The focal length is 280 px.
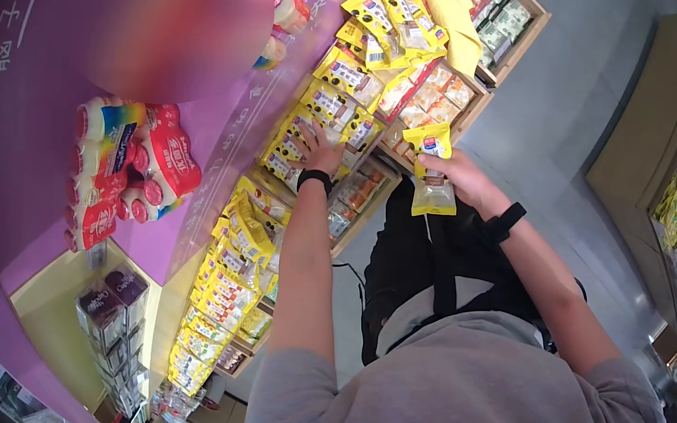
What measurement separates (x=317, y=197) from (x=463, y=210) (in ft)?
0.739

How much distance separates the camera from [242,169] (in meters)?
0.561

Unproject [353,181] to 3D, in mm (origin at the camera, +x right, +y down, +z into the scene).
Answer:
(44, -92, 857)

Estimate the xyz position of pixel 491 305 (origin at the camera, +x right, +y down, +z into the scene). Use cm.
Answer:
(21.0, 13.8, 34.0)

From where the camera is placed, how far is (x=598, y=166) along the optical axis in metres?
0.981

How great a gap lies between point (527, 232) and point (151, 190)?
464 millimetres

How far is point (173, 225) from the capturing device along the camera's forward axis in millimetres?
405

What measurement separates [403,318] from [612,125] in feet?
5.056

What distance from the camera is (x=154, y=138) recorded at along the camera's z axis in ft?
0.918

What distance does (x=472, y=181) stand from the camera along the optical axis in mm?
344

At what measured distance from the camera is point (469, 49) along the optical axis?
0.395m

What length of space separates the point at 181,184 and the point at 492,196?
1.316 feet

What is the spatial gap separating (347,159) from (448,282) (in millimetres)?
339

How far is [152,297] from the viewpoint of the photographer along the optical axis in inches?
19.33

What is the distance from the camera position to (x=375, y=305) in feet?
1.498

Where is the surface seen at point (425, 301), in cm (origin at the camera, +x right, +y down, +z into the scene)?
(11.8, 12.7, 36.5)

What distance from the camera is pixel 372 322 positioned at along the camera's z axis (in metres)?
0.440
